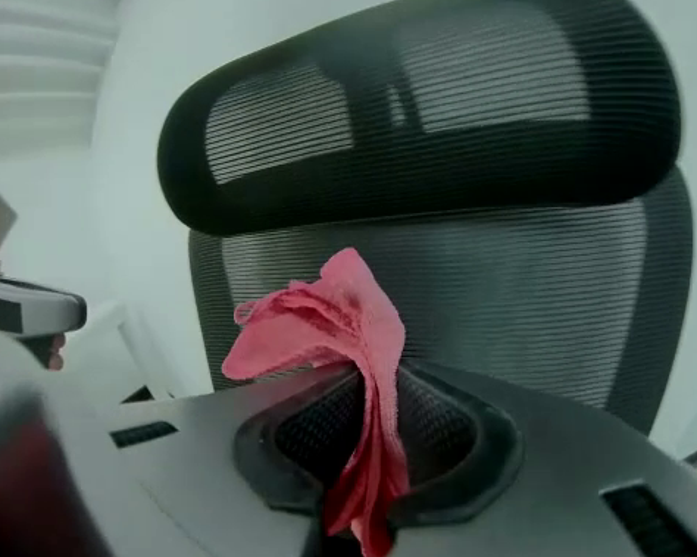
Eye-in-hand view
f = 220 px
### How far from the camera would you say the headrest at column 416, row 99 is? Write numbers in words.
Ninety-three millimetres.

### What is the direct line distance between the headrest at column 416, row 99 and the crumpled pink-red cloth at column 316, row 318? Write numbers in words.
One hundred thirty millimetres.

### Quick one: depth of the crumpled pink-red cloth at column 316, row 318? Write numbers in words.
One hundred eighteen millimetres.

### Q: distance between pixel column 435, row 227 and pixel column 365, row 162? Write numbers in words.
Sixty-five millimetres.

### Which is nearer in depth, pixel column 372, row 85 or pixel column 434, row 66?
Pixel column 434, row 66.

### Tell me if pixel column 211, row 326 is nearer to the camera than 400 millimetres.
Yes.

